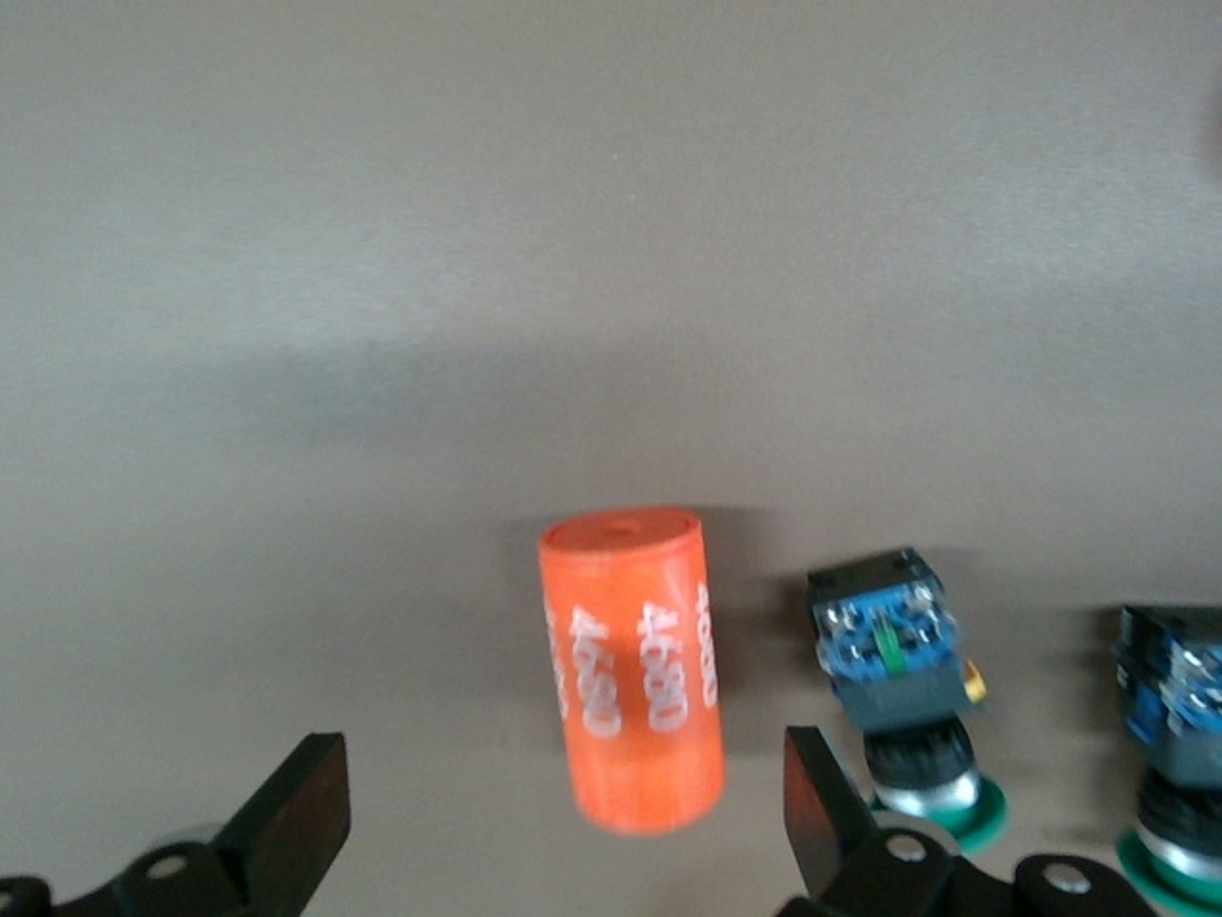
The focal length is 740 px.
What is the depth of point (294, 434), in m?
0.243
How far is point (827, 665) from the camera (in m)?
0.203
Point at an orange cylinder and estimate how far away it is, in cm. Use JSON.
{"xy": [625, 583], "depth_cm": 18.6}
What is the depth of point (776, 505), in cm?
22.2
